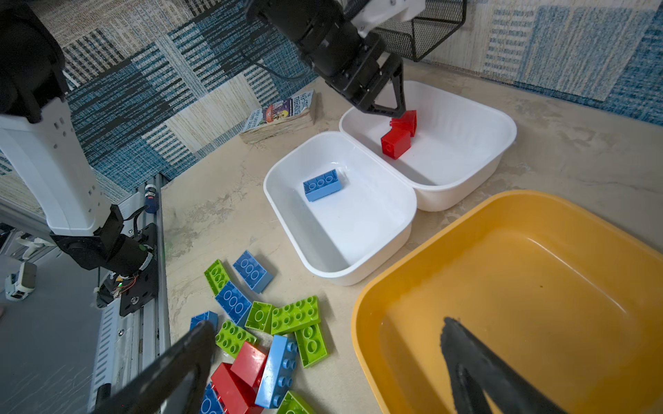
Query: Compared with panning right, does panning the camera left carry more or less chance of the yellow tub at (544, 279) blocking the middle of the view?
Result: Less
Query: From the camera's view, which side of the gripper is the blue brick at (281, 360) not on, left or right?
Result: Right
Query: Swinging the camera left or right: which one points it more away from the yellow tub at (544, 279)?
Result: Left
